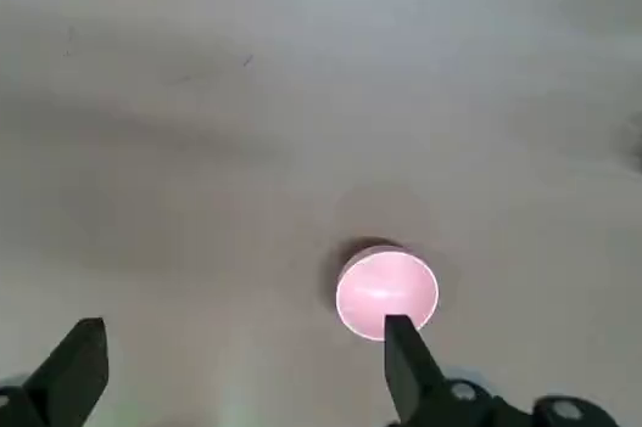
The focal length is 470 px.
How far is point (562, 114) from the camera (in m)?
0.544
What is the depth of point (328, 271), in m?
0.601
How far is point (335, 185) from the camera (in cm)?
56.9
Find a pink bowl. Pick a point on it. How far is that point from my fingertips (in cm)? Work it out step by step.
Where the fingertips would meet: at (249, 319), depth ≈ 15.6 cm
Pink bowl: at (384, 282), depth ≈ 58.3 cm
Forward = object depth - fingertip depth = 58.3 - 15.6 = 42.7 cm
Right of the fingertips ≈ 14.3 cm
Down from the fingertips ≈ 10.5 cm
Distance = √(forward² + right² + down²) = √(42.7² + 14.3² + 10.5²) = 46.2 cm
